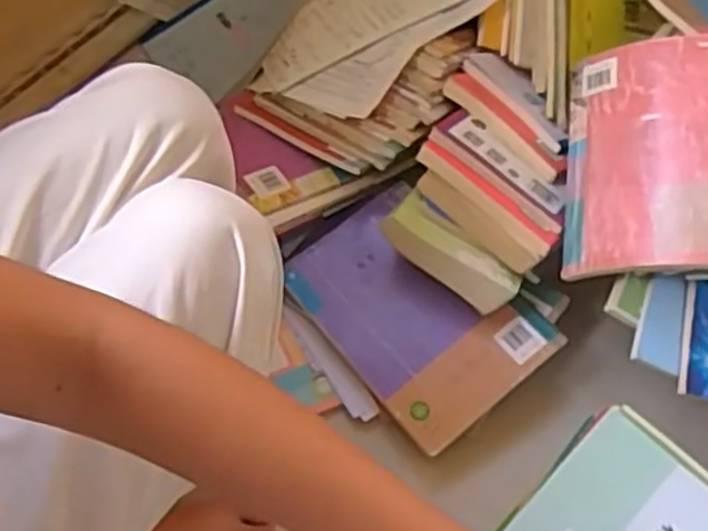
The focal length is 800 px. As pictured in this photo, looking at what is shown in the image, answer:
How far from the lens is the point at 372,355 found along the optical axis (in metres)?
0.84

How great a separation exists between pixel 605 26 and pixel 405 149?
0.27 metres

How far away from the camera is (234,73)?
105.6 centimetres

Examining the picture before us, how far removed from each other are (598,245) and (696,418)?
0.804ft

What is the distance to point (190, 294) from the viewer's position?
45.6 centimetres

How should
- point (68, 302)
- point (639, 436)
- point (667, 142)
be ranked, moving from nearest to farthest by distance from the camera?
1. point (68, 302)
2. point (639, 436)
3. point (667, 142)

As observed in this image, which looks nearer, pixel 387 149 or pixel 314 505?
pixel 314 505

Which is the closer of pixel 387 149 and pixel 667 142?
pixel 667 142

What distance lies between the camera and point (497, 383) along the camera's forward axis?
81.6 centimetres

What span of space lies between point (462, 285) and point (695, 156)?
250mm

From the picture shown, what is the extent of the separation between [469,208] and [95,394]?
1.858ft

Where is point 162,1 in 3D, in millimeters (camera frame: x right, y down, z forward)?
(-262, -359, 1086)

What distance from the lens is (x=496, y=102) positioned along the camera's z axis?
3.010 ft

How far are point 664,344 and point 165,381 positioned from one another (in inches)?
23.12

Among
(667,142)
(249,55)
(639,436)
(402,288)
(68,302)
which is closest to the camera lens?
(68,302)

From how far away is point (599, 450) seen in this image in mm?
710

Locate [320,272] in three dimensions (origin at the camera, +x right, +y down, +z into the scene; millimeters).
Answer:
(-37, 8, 887)

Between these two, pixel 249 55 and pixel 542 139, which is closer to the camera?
pixel 542 139

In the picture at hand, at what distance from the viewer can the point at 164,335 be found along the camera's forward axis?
0.34 m

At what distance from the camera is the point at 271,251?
50.3 cm

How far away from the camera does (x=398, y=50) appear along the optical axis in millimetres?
921

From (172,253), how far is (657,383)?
628 mm

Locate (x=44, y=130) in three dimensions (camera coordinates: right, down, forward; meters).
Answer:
(-0.201, -0.088, 0.514)
